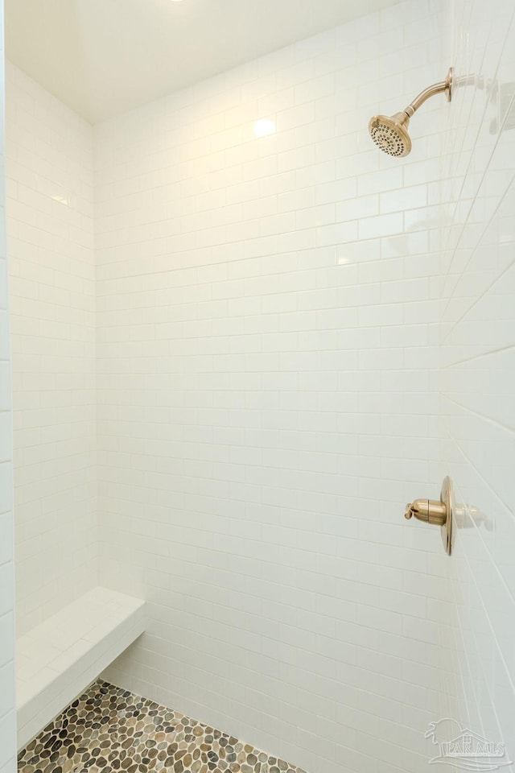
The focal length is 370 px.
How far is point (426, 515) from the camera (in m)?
0.821
